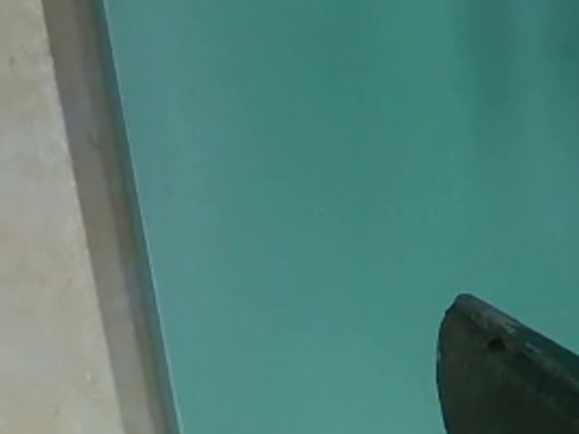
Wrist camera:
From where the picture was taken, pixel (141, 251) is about 26 cm away.
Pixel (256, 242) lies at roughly 28 cm from the camera.
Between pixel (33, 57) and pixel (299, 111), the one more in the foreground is pixel (33, 57).
